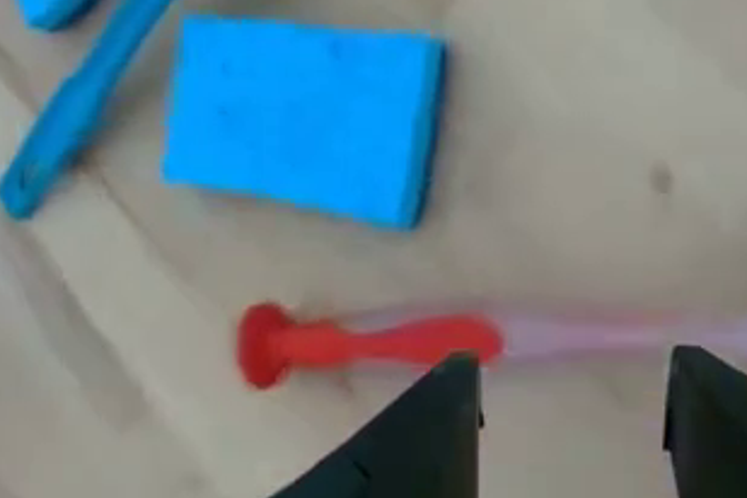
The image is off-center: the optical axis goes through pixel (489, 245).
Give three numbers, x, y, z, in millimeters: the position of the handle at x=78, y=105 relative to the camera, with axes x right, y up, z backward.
(-165, 56, -308)
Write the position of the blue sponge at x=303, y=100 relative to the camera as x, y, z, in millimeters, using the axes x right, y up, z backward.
(-65, 50, -269)
